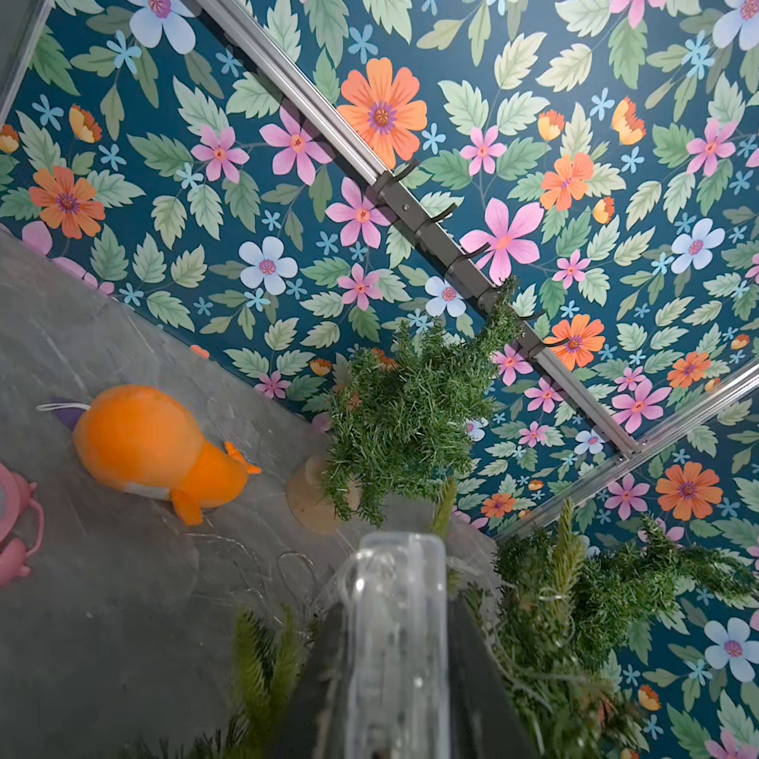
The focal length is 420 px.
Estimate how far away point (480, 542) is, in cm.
102.0
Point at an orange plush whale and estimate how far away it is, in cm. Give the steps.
Location: (146, 451)
Edges: (91, 404), (219, 505)
Size in the image = √((219 − 91)² + (505 − 404)²) = 163 px
True size ≈ 17.0 cm
Depth = focal length × true size / size in the image = 420 × 17.0 / 163 = 43.8 cm
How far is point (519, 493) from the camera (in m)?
1.047
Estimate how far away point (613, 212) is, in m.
0.668
